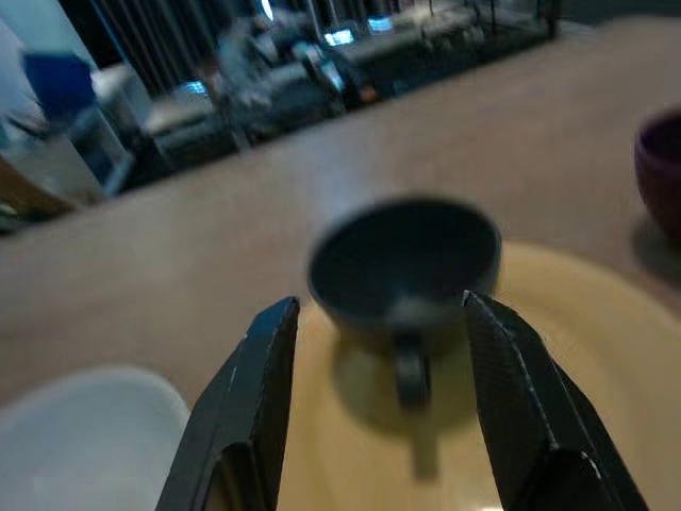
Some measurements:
closer to viewer the spot at (636, 396) vs the spot at (249, 442): the spot at (249, 442)
depth at the spot at (515, 406): 78 mm
the spot at (233, 318) depth (from camera): 335 mm
